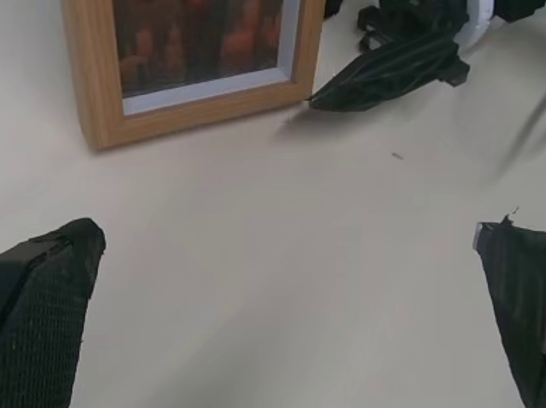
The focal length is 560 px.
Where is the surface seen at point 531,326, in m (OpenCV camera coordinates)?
(0.037, 0.018, 0.083)

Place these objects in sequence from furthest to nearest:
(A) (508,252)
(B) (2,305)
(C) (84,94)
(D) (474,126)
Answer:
(D) (474,126) → (C) (84,94) → (A) (508,252) → (B) (2,305)

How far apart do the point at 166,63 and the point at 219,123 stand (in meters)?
0.042

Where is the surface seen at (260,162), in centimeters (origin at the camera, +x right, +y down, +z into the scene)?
(-0.6, -2.0, 26.8)

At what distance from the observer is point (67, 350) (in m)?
0.086

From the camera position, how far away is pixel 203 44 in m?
0.249

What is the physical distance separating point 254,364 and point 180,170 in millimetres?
94

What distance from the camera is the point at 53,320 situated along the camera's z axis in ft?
0.259

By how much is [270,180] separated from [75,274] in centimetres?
17.7

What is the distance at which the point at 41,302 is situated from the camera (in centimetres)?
7.5

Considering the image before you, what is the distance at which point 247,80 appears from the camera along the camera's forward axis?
0.269 metres

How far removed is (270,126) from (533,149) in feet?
0.490

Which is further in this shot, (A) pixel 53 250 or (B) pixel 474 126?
(B) pixel 474 126

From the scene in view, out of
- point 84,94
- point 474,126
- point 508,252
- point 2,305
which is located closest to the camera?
point 2,305

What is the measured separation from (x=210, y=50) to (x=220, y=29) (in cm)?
1.1

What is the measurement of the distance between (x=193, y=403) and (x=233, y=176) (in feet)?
0.344

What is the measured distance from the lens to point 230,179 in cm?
25.9

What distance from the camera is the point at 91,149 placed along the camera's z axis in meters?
0.250

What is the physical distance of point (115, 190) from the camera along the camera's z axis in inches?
9.55

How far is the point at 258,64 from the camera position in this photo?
27.2 cm

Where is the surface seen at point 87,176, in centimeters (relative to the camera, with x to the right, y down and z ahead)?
(-8.2, -1.2, 24.3)

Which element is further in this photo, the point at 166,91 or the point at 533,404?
the point at 166,91

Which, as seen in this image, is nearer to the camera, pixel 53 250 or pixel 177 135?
pixel 53 250
